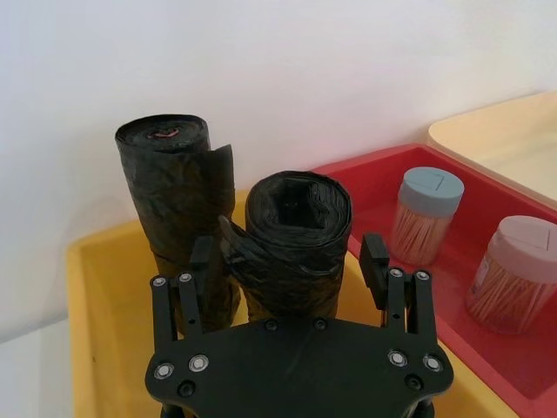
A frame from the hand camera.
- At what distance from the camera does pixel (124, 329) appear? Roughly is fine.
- 26 cm
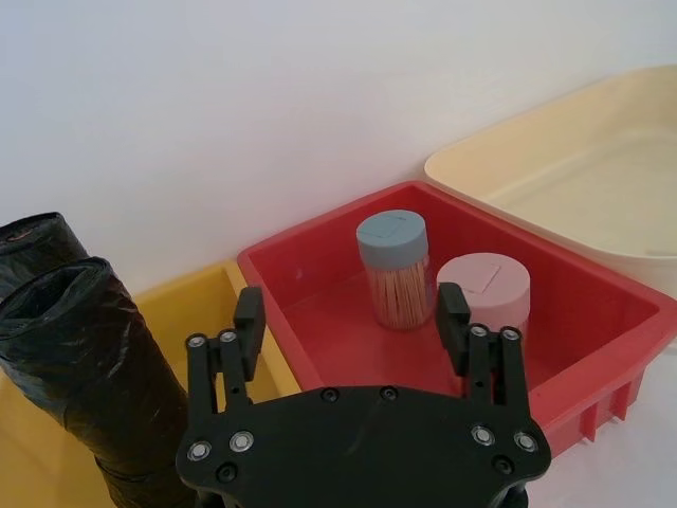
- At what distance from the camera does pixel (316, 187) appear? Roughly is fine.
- 37 cm
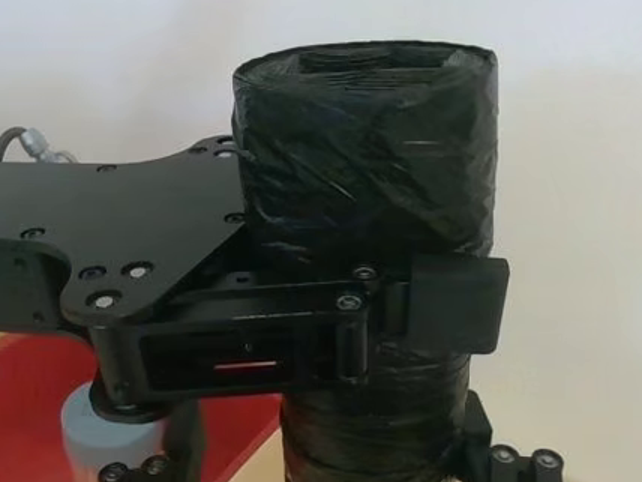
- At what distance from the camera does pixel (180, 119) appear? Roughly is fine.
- 33 cm
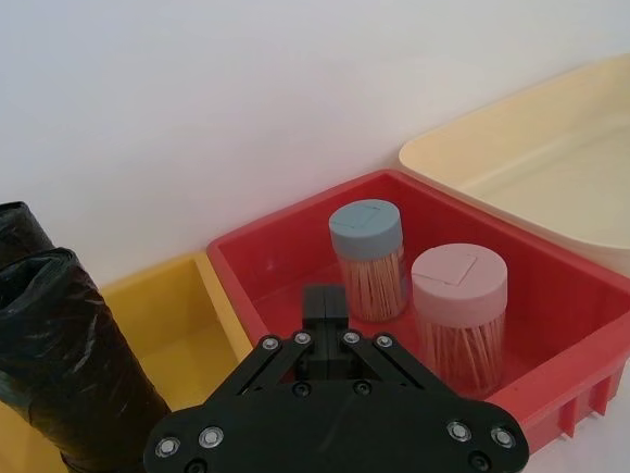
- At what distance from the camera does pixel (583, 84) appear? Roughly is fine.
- 47 cm
